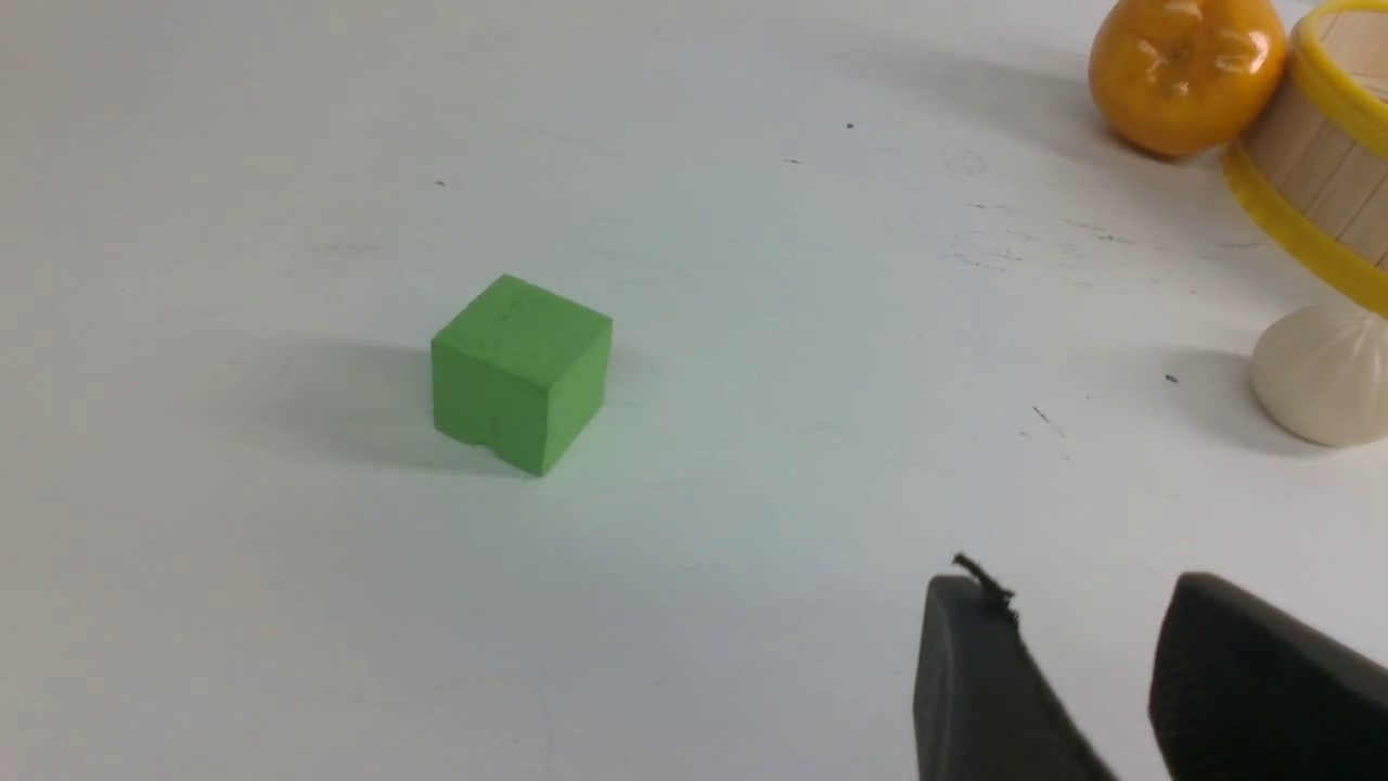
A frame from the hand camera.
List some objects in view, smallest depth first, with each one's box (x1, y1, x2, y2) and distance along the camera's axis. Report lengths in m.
- green cube: [430, 276, 613, 475]; 0.246 m
- white garlic bulb: [1251, 304, 1388, 447]; 0.323 m
- wooden basket: [1224, 0, 1388, 315]; 0.419 m

